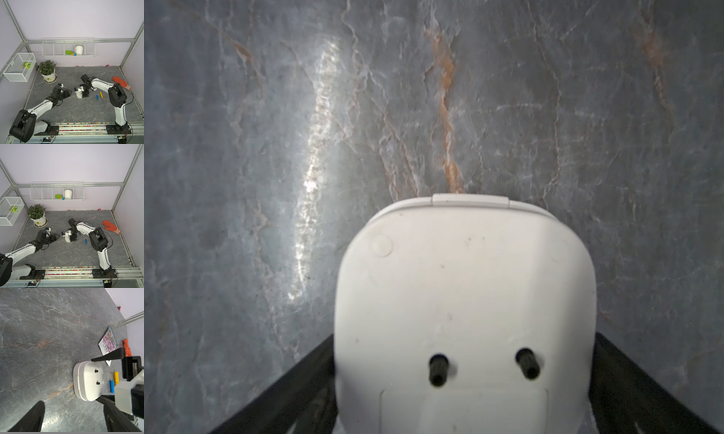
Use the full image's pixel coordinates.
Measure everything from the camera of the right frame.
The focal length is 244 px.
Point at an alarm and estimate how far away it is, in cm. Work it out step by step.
Pixel: (463, 270)
Endpoints: (335, 314), (596, 314)
Apparent size = 596 - 335 = 261 px
Physical size ≈ 8.3 cm
Depth = focal length × physical size / apparent size = 244 × 8.3 / 261 = 7.8 cm
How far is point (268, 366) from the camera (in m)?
0.119
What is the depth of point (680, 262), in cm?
12.7
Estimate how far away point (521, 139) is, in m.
0.118
